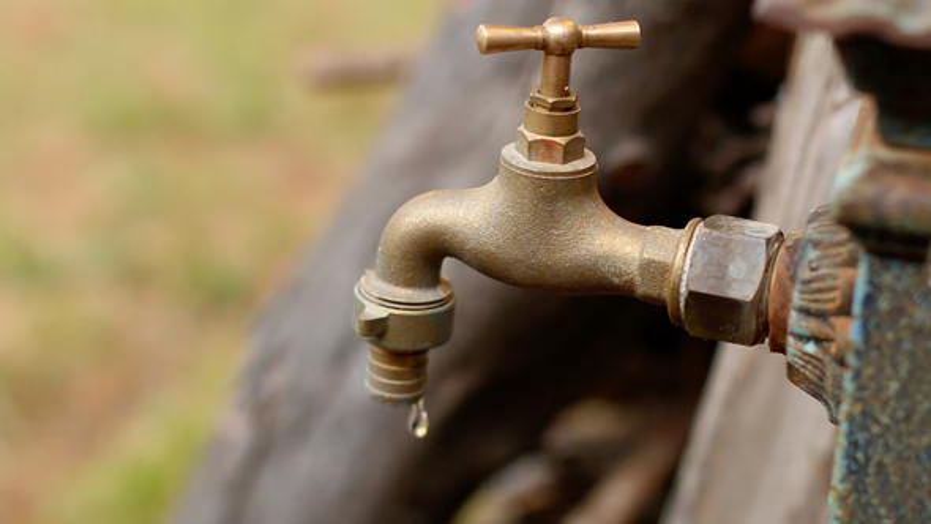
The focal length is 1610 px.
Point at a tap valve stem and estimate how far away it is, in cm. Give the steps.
Position in the image: (554, 81)
Opposite edges: (540, 161), (565, 19)
Apparent span = √((565 − 540)² + (161 − 19)²) = 144 px
Physical span ≈ 4.3 cm
Depth = focal length × physical span ÷ apparent span = 1610 × 4.3 ÷ 144 = 48.1 cm
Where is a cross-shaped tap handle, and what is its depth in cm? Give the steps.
Position in the image: (557, 44)
Opposite edges: (478, 49), (639, 41)
Apparent span = √((639 − 478)² + (49 − 41)²) = 161 px
Physical span ≈ 4.7 cm
Depth = focal length × physical span ÷ apparent span = 1610 × 4.7 ÷ 161 = 47.0 cm
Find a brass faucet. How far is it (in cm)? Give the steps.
Position in the image: (551, 232)
Opposite edges: (365, 273), (778, 229)
Apparent span = √((778 − 365)² + (273 − 229)²) = 415 px
Physical span ≈ 12.7 cm
Depth = focal length × physical span ÷ apparent span = 1610 × 12.7 ÷ 415 = 49.3 cm
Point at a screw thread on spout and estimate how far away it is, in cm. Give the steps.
Position in the image: (396, 376)
Opposite edges: (368, 370), (425, 382)
Apparent span = √((425 − 368)² + (382 − 370)²) = 58 px
Physical span ≈ 2.0 cm
Depth = focal length × physical span ÷ apparent span = 1610 × 2.0 ÷ 58 = 55.5 cm
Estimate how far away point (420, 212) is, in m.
0.511
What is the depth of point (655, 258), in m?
0.480
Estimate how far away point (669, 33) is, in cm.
71.7
